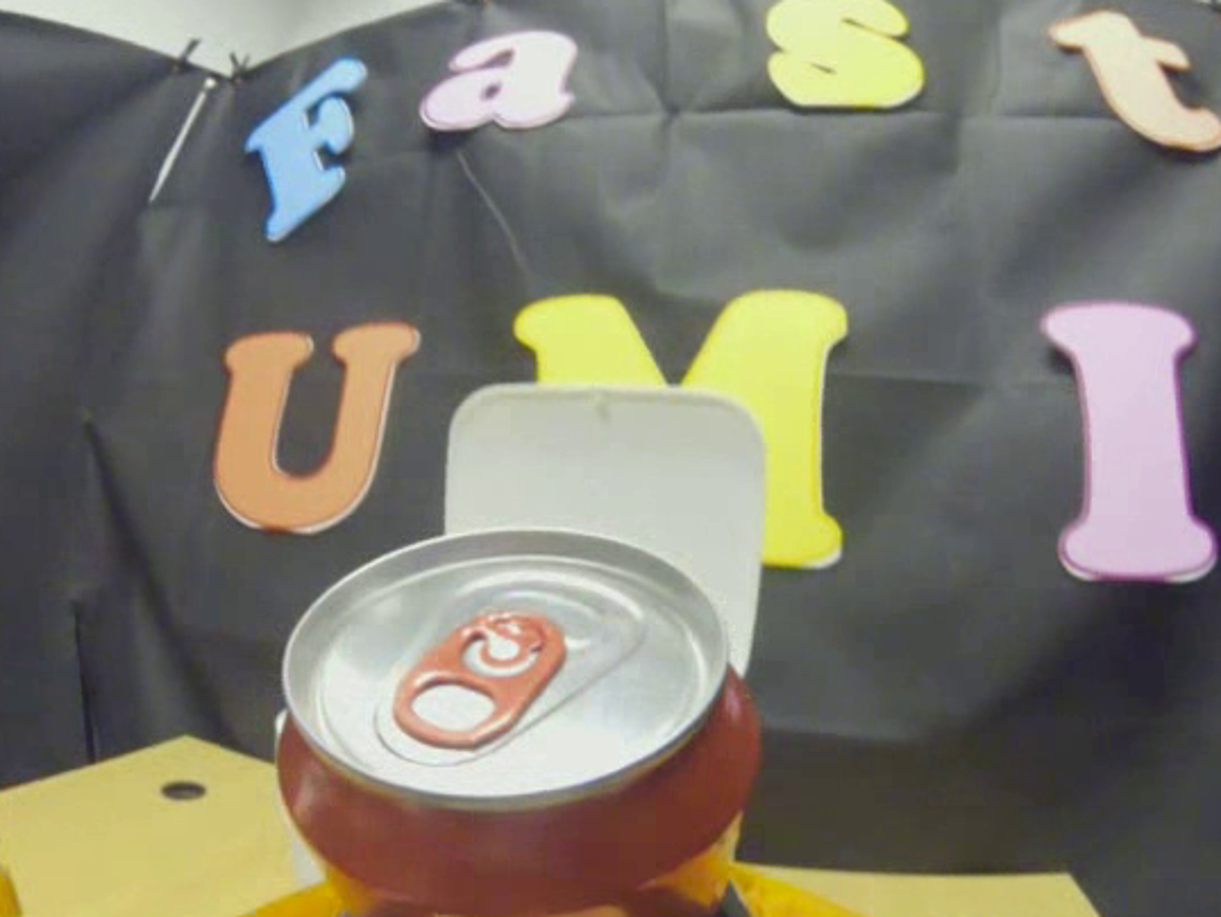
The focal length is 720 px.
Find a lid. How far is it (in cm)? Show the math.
Location: (511, 654)
Opposite edges: (284, 669), (725, 669)
Apparent size = 725 - 284 = 441 px
Actual size ≈ 5.5 cm
Distance from the camera = focal length × actual size / apparent size = 720 × 5.5 / 441 = 9.0 cm
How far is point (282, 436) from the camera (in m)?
0.90
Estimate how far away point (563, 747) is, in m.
0.08
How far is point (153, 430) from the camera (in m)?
0.97
